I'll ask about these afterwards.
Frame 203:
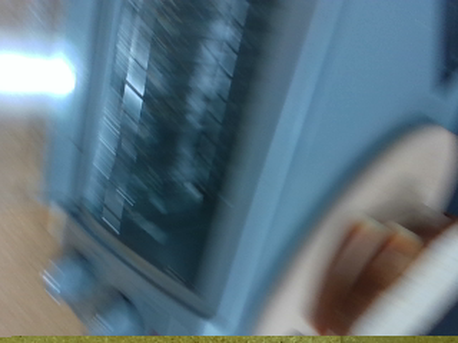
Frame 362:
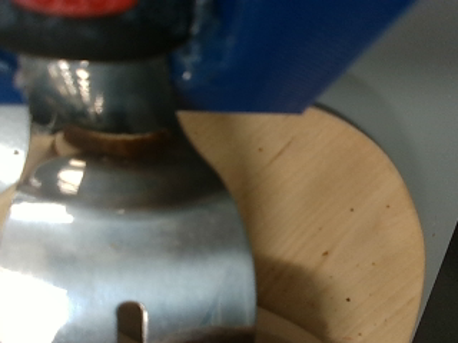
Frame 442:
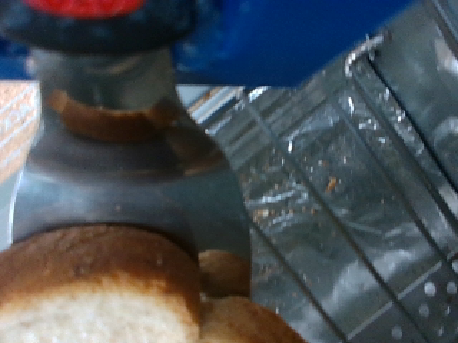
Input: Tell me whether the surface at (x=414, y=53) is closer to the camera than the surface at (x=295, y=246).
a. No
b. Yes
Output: b
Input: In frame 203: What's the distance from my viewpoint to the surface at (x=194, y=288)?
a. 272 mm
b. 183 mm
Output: a
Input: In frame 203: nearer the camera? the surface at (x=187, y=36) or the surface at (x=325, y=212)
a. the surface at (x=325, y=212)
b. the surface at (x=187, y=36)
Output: a
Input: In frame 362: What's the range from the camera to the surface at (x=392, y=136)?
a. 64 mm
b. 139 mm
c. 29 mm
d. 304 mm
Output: b
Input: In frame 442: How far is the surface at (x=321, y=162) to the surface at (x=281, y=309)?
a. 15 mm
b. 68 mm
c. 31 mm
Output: b
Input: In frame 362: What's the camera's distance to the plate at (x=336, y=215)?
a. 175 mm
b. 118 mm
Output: b
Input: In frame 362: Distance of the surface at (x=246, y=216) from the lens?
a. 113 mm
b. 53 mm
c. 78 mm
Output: a
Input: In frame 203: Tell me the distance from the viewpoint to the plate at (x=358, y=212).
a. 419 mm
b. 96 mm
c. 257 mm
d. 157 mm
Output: c
